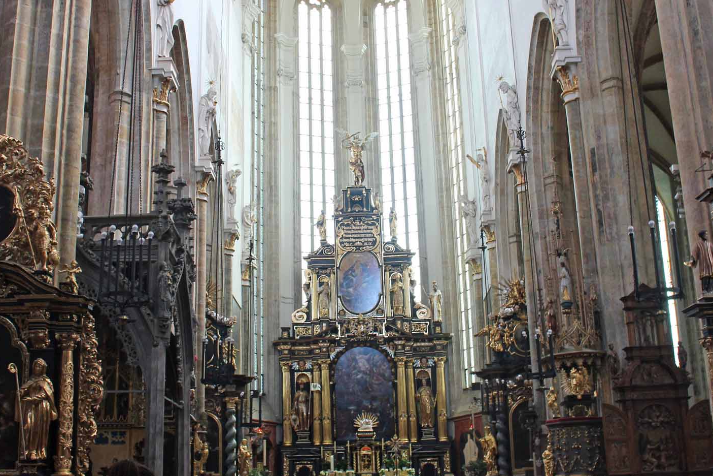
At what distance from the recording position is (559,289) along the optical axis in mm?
18828

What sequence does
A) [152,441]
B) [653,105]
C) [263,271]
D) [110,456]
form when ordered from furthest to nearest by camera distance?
[263,271] → [653,105] → [110,456] → [152,441]

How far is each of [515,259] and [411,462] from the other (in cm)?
933

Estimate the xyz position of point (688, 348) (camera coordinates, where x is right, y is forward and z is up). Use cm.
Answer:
(998, 2886, -330)

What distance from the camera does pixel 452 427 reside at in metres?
33.0

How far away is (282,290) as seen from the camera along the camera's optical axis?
36189 mm

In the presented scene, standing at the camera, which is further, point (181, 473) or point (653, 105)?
point (653, 105)

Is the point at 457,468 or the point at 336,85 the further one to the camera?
the point at 336,85

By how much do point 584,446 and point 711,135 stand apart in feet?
22.1

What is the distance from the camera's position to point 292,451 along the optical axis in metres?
32.1

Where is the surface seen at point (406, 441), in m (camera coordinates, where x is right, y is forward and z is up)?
(1.68, 32.19, -6.81)

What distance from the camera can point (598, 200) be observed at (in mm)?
17345

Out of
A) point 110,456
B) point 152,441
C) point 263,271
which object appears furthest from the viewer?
point 263,271

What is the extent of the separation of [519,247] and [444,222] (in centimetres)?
994

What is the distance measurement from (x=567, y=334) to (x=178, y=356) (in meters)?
7.08

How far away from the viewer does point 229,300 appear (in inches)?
1079

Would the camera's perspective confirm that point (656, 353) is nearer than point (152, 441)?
No

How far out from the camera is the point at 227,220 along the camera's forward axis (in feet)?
91.7

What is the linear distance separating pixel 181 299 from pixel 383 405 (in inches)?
775

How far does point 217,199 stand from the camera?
25873mm

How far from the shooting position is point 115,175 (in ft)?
53.6

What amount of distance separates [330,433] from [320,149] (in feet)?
39.6

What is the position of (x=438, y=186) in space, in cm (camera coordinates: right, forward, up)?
(313, 3655, 199)
